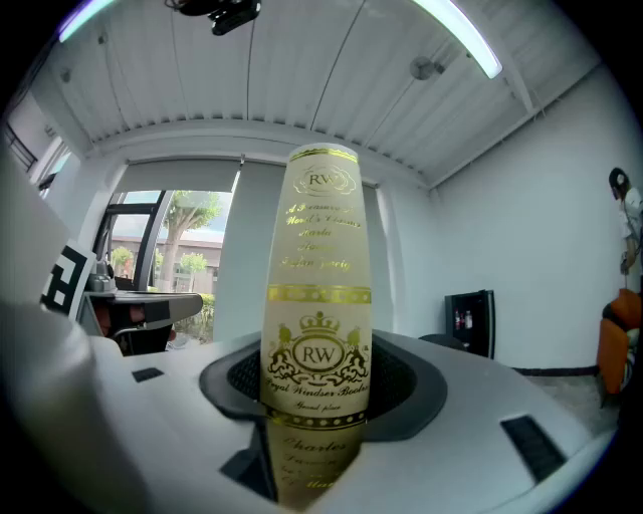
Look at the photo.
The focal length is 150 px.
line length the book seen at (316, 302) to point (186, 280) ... 60.3 in
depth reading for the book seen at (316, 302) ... 2.7 in
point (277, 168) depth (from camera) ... 61.4 in
